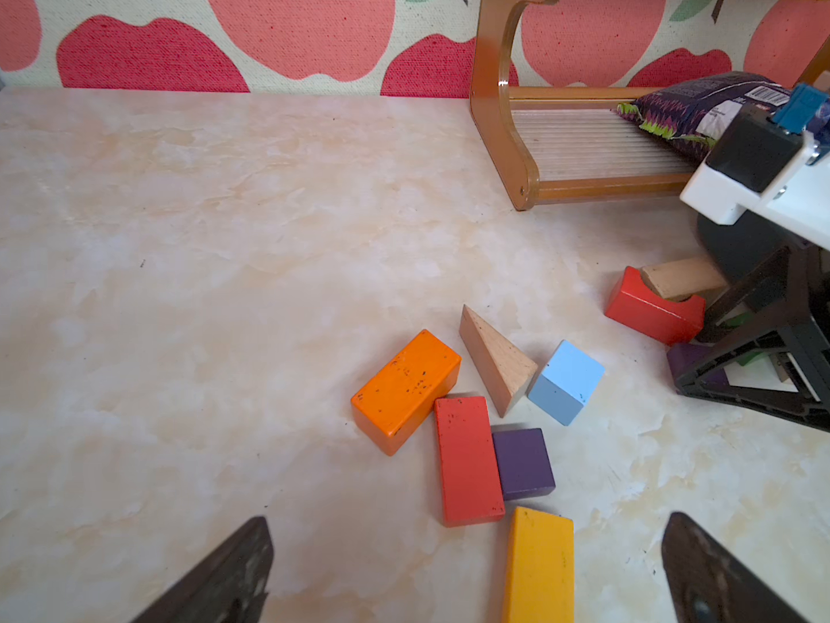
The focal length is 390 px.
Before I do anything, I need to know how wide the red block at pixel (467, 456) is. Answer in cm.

approximately 2.9 cm

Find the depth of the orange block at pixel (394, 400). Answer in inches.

approximately 7.9 in

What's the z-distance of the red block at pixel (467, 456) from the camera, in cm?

approximately 20.3 cm

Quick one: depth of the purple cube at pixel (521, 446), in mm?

approximately 210 mm

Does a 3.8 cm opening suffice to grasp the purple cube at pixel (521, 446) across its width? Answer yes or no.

yes

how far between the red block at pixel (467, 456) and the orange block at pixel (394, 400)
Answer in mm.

approximately 47 mm

